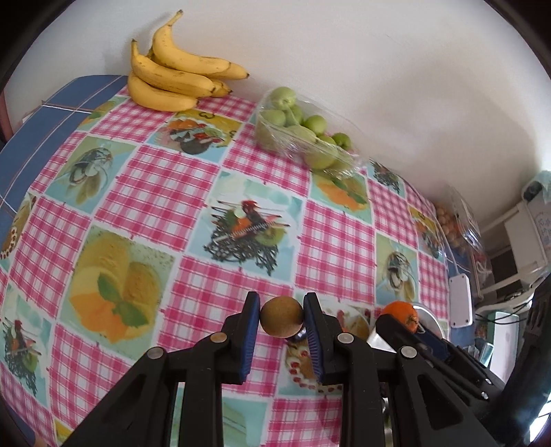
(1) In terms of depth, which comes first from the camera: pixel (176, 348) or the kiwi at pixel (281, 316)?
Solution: the kiwi at pixel (281, 316)
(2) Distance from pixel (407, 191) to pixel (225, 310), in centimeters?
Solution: 45.6 cm
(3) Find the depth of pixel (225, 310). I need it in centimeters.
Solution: 19.4 cm
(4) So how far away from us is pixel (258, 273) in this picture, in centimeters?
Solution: 22.0 cm
